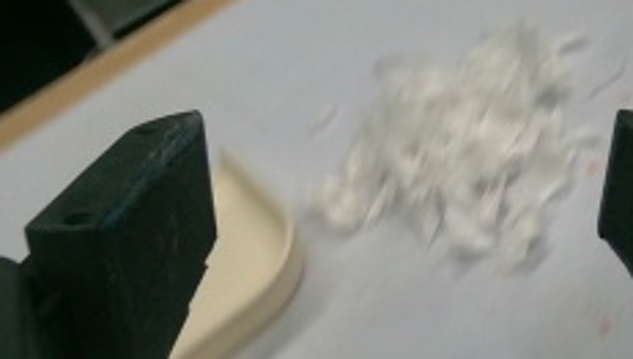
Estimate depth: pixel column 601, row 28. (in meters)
0.279 meters
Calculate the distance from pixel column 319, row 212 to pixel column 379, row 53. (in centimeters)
11.3 centimeters
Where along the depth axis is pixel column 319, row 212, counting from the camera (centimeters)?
25.1 centimeters
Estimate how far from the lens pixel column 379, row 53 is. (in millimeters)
322 millimeters
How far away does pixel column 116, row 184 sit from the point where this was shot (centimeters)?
7.6 centimeters
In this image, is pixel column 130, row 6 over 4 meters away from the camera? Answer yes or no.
no
